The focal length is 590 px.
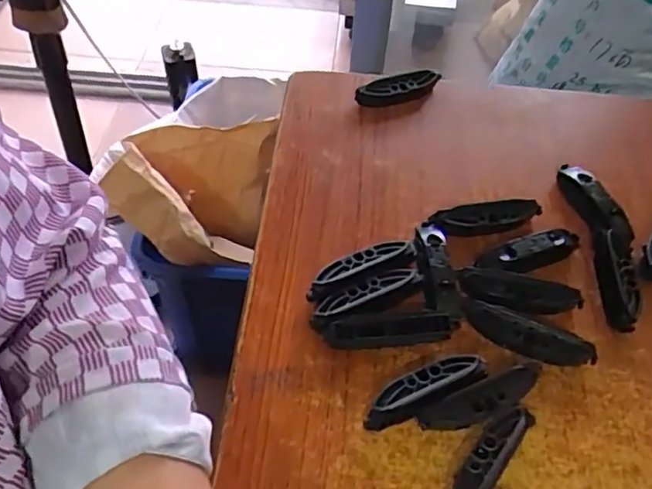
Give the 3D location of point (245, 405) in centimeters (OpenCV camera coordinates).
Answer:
(-4.8, 9.6, 34.9)

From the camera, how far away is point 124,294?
0.905ft

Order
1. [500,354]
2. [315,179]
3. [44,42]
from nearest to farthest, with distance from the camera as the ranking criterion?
[500,354]
[315,179]
[44,42]

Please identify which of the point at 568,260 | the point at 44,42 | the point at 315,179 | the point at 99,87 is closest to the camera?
the point at 568,260

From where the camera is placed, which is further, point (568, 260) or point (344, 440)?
point (568, 260)

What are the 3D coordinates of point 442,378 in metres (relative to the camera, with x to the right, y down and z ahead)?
(0.068, 0.078, 0.345)

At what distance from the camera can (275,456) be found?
1.089 ft

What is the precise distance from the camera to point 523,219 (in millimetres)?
421

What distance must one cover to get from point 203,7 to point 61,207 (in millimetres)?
1569

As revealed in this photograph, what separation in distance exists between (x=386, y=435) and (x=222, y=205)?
0.564 metres

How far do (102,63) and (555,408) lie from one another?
1393mm

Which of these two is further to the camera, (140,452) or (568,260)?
(568,260)

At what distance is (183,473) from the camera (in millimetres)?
223

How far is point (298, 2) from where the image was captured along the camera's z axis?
1.744 metres

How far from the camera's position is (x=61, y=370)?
24.2cm

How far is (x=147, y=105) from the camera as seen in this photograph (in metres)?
1.356

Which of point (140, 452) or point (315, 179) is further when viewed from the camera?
point (315, 179)

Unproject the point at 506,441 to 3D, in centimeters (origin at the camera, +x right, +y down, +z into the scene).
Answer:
(9.8, 10.7, 32.3)

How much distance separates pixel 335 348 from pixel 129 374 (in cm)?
15.2

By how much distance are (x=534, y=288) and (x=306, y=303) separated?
0.147 metres

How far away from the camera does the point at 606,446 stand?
340 millimetres

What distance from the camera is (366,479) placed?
324 millimetres

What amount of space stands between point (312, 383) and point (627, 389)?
191 millimetres
